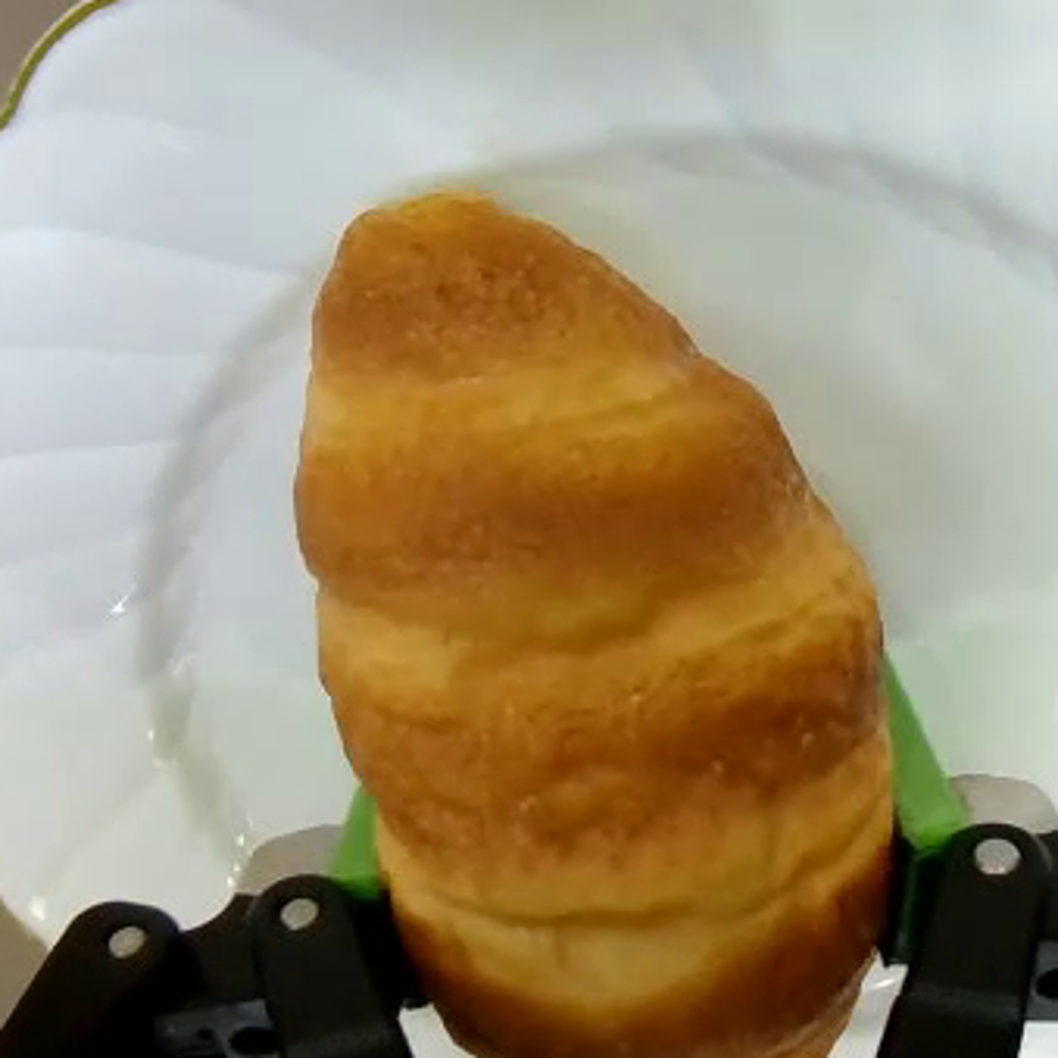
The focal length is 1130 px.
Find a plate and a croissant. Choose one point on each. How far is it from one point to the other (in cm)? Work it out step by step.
Plate: at (965, 148), depth ≈ 11.3 cm
Croissant: at (597, 613), depth ≈ 10.1 cm
Difference in the image plane ≈ 6.1 cm
Depth difference = 11.3 − 10.1 = 1.2 cm
Distance = √(difference in the image plane² + depth difference²) = √(6.1² + 1.2²) = 6.2 cm
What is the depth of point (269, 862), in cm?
12.5
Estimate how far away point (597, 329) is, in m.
0.10
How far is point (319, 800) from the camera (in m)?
0.15
